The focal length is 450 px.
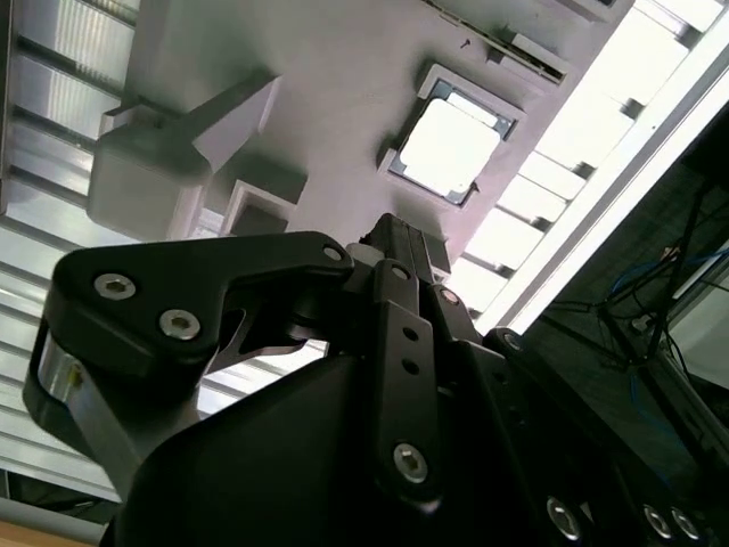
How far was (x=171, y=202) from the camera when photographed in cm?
12.6

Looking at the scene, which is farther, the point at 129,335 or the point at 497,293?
the point at 497,293

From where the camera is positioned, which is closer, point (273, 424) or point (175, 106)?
point (273, 424)

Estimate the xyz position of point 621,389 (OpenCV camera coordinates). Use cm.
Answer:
(86.5, 40.0, 149.8)

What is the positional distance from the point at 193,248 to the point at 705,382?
5.406 ft

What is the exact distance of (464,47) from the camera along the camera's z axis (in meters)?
0.227

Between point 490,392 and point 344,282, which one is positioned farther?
point 344,282

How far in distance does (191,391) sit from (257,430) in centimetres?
1.7

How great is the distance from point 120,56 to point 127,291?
223mm

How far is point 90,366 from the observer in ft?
0.240

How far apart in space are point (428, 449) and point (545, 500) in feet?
0.062

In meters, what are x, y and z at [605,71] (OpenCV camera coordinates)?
(0.128, -0.105, 0.236)

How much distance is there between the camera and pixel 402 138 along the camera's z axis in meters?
0.253

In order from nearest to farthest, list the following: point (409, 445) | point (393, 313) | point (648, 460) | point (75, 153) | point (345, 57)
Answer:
point (409, 445), point (393, 313), point (345, 57), point (75, 153), point (648, 460)

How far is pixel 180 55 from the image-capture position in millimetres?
235

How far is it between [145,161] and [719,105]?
28.7cm

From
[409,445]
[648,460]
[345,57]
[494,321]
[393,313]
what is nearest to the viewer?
[409,445]

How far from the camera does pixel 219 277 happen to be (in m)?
0.090

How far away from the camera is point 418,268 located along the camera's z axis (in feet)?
0.462

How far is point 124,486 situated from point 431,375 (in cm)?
5.4

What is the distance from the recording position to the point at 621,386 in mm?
1491

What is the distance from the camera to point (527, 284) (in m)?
0.308

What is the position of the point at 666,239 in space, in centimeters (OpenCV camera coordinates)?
(79.4, -7.8, 116.8)
